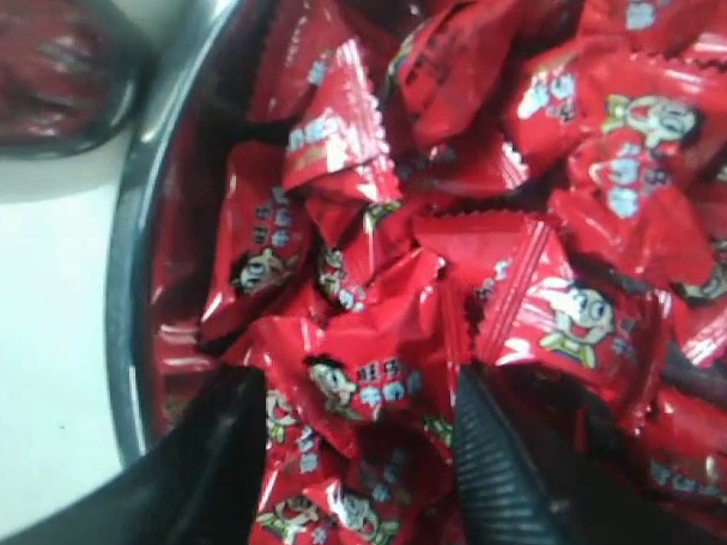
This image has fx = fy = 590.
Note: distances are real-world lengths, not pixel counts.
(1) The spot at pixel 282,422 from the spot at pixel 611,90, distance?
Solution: about 10.0cm
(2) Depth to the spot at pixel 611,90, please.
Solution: about 10.2cm
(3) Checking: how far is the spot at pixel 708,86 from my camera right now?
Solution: about 9.7cm
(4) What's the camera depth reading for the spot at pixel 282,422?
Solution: about 14.2cm
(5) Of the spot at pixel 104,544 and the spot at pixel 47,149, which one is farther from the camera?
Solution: the spot at pixel 47,149
